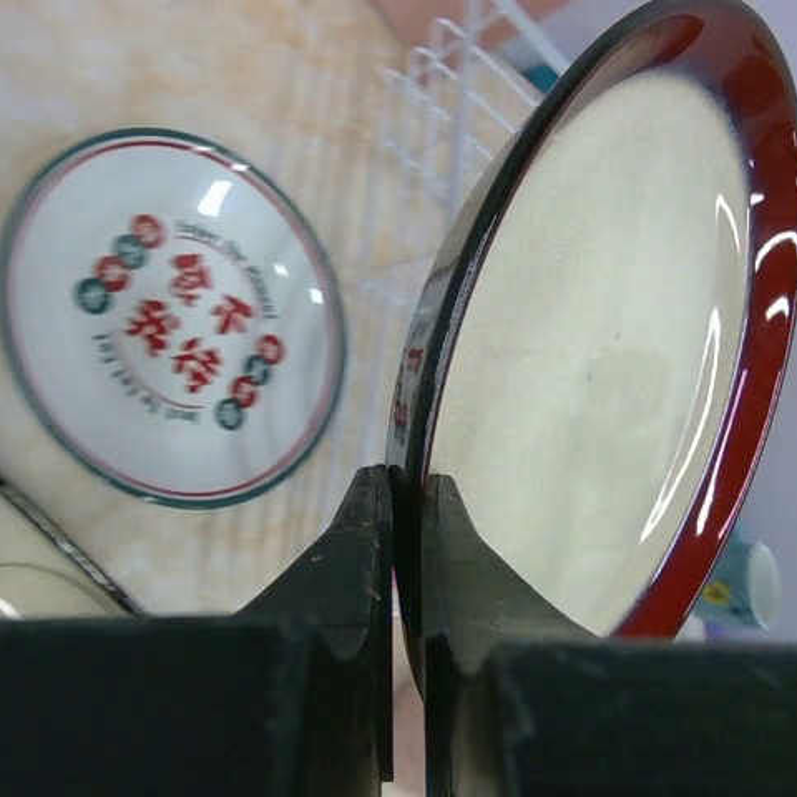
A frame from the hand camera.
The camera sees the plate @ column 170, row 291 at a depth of 39.1 centimeters.
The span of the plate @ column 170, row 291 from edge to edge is 20.7 centimeters.
